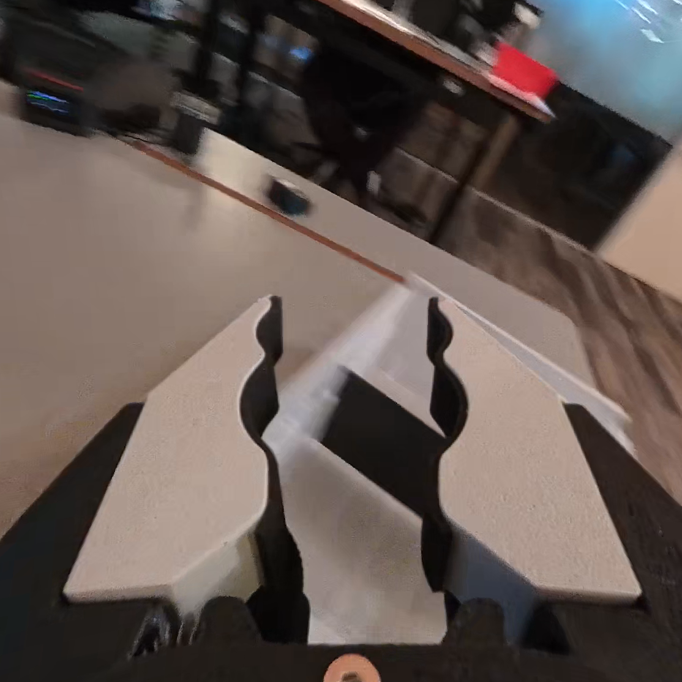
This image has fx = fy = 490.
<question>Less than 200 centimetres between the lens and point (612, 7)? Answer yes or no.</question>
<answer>no</answer>
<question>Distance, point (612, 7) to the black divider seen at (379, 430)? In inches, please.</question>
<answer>158.0 inches</answer>
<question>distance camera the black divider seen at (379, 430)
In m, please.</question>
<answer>0.349 metres</answer>
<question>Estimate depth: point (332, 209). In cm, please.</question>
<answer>74.1 centimetres</answer>
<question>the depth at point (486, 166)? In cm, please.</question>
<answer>392.5 centimetres</answer>
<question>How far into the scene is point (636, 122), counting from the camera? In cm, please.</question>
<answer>347.4 centimetres</answer>
